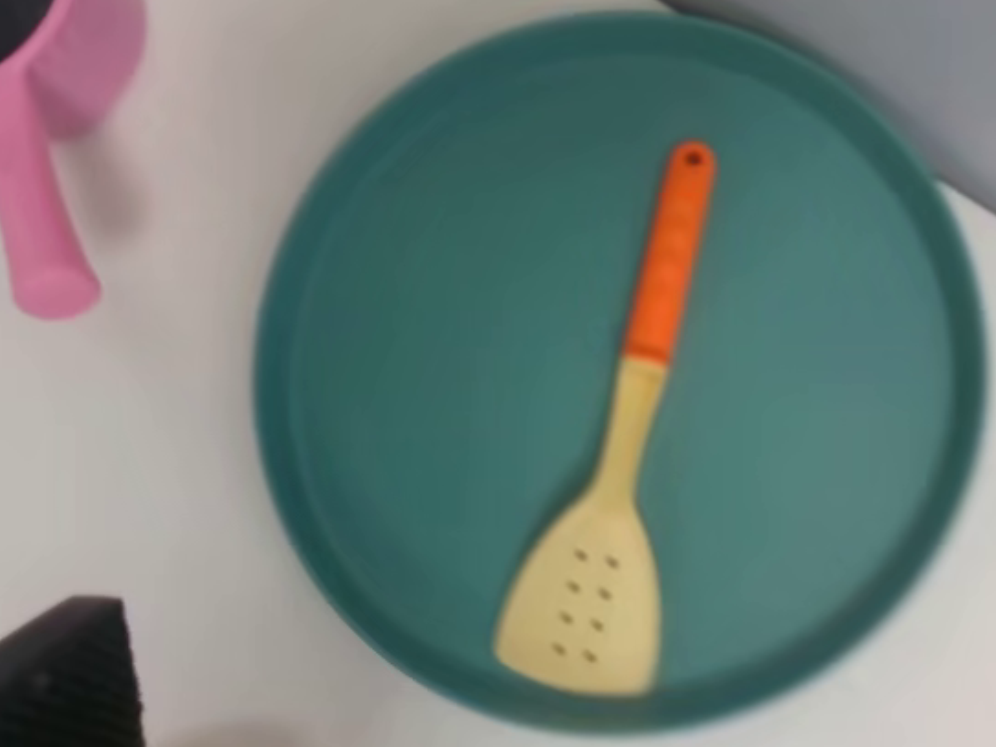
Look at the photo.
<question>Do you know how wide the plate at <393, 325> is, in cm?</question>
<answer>22.2 cm.</answer>
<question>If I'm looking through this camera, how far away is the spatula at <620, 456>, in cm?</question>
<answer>34.1 cm.</answer>
